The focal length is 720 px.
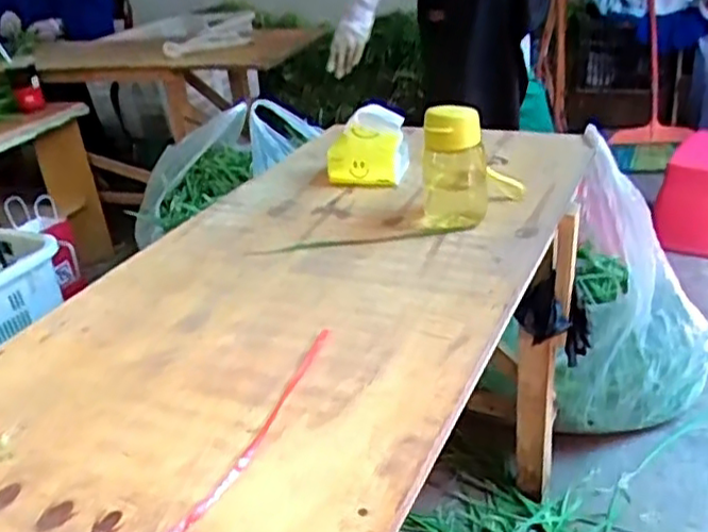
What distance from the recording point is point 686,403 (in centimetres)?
135.4

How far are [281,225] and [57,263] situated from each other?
0.950m

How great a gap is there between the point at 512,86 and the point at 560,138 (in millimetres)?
939

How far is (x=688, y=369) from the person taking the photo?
1.318 meters

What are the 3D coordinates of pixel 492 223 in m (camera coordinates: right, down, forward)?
(0.159, -0.048, 0.822)

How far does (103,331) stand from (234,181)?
2.825ft

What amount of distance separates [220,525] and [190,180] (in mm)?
1182

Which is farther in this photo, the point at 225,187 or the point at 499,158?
the point at 225,187

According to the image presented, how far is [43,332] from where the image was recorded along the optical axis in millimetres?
724

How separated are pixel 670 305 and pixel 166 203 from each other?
1.003 m

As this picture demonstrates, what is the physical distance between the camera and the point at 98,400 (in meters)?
0.619

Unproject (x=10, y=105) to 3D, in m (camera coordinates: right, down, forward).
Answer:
(-1.020, -0.475, 2.123)

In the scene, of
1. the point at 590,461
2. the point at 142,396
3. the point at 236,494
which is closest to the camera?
the point at 236,494

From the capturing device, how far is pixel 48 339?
2.339 ft

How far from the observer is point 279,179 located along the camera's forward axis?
3.529ft

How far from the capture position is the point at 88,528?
0.485 meters

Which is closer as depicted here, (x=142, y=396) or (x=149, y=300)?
(x=142, y=396)

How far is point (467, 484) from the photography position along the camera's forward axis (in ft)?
4.260

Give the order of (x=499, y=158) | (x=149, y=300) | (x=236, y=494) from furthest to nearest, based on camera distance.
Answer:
(x=499, y=158)
(x=149, y=300)
(x=236, y=494)

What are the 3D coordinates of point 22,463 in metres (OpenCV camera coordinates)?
(-0.256, 0.152, 0.553)

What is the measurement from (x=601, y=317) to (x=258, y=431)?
692mm

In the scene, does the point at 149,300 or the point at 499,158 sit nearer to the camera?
the point at 149,300

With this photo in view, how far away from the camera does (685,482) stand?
1.234 metres
